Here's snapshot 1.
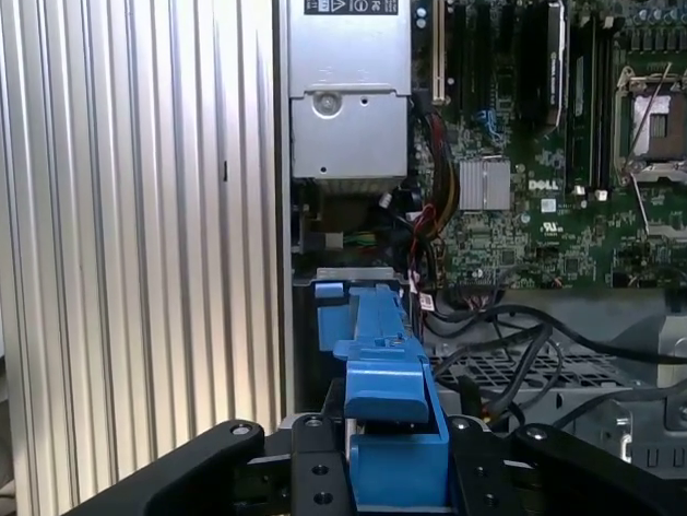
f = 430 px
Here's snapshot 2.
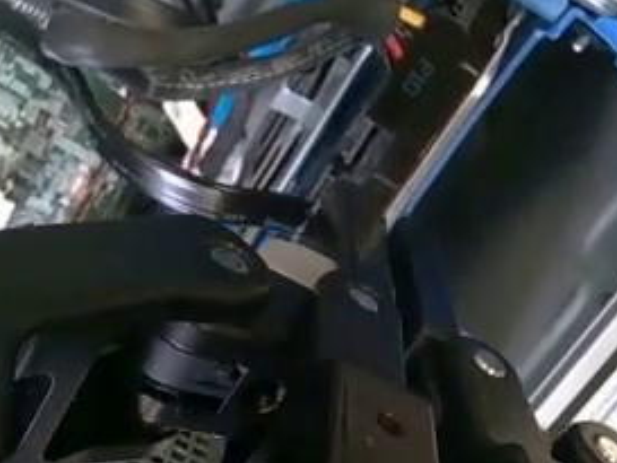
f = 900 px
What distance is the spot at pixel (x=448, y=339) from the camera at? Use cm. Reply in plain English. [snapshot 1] The depth of the spot at pixel (x=448, y=339) is 39.7 cm.
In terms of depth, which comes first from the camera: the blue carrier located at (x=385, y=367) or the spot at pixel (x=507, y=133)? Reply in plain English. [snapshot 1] Depth-wise, of the blue carrier located at (x=385, y=367) and the spot at pixel (x=507, y=133), the nearer is the blue carrier located at (x=385, y=367).
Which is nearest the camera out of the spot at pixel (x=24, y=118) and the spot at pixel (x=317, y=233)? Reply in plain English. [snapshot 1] When the spot at pixel (x=24, y=118) and the spot at pixel (x=317, y=233) are compared by distance to the camera, the closer is the spot at pixel (x=317, y=233).
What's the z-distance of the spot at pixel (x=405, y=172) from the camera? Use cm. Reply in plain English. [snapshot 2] Measured from the camera, the spot at pixel (x=405, y=172) is 18.2 cm away.
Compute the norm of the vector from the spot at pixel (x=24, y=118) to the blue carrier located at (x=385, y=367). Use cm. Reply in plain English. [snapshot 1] The segment joining the spot at pixel (x=24, y=118) and the blue carrier located at (x=385, y=367) has a length of 44.7 cm.
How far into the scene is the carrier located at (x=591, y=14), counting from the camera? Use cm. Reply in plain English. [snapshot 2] The distance from the camera to the carrier located at (x=591, y=14) comes out to 18.0 cm.
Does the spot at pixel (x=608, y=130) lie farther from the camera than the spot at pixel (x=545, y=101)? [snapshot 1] yes
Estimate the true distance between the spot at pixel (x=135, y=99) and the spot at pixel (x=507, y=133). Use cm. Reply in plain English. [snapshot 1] distance from the spot at pixel (x=135, y=99) to the spot at pixel (x=507, y=133) is roughly 33.8 cm
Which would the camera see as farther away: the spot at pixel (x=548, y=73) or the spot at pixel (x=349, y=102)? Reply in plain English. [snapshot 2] Out of the spot at pixel (x=548, y=73) and the spot at pixel (x=349, y=102), the one further from the camera is the spot at pixel (x=548, y=73).
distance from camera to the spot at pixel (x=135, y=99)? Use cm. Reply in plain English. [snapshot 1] The distance from the camera to the spot at pixel (x=135, y=99) comes out to 39.7 cm.
